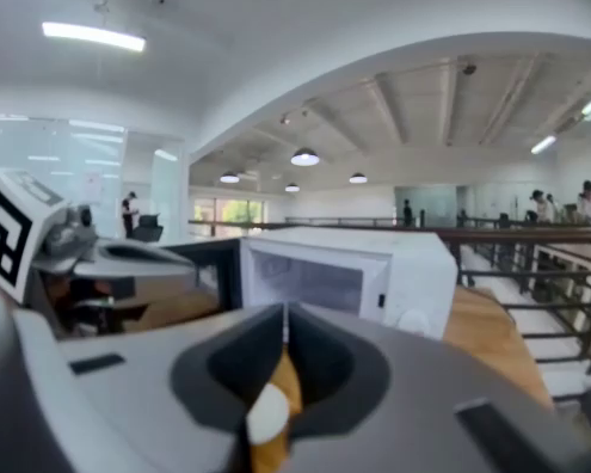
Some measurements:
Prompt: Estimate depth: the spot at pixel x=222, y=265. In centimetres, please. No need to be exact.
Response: ~40 centimetres.

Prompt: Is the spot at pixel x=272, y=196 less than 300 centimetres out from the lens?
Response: No.

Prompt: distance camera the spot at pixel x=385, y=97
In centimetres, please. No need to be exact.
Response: ~276 centimetres.

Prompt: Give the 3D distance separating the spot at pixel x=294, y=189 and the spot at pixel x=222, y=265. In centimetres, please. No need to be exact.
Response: ~552 centimetres.

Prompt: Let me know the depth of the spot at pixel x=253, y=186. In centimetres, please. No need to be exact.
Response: ~560 centimetres.

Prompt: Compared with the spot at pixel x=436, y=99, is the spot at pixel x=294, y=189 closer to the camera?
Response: No.

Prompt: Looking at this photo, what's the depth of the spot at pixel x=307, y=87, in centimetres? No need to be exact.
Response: ~119 centimetres.

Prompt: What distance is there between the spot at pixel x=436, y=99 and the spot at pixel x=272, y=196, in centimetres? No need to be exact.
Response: ~502 centimetres.

